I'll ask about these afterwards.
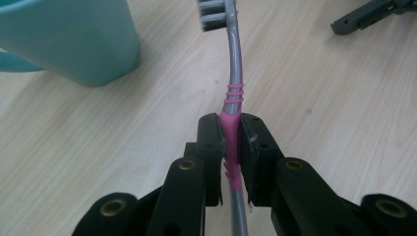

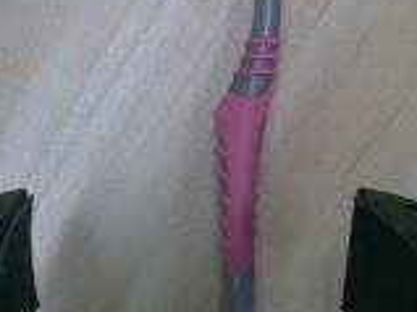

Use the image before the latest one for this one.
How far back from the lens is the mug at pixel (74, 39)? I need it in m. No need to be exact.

Close to 0.12 m.

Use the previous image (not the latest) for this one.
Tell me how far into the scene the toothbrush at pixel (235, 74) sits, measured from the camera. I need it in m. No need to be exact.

It's about 0.09 m away.

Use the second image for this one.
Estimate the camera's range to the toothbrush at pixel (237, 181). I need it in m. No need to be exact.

The toothbrush at pixel (237, 181) sits about 0.12 m away.

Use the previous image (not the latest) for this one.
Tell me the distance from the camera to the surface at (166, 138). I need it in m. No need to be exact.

It's 0.18 m away.

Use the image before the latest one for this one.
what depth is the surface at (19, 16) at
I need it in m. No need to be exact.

Estimated at 0.09 m.

